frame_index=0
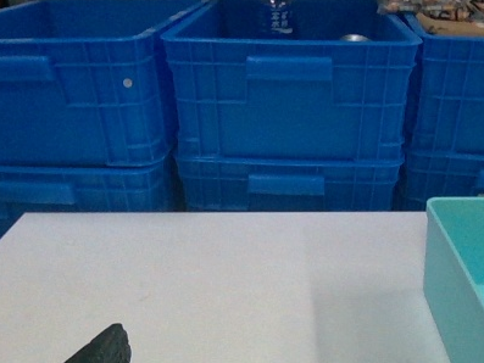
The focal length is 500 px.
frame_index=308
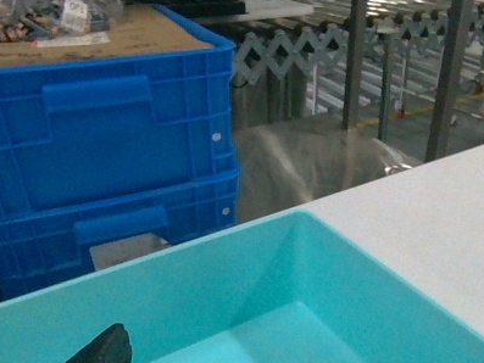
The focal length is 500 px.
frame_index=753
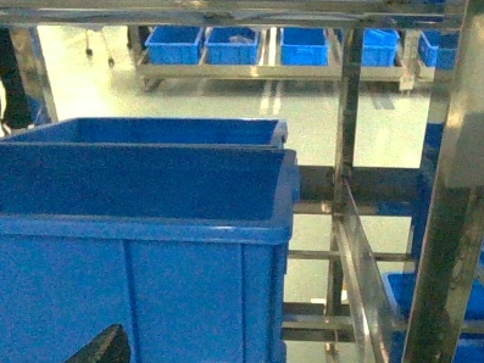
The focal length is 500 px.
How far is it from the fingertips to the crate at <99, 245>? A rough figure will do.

36cm

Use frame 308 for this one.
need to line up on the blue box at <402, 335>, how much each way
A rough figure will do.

right: 7cm, down: 19cm

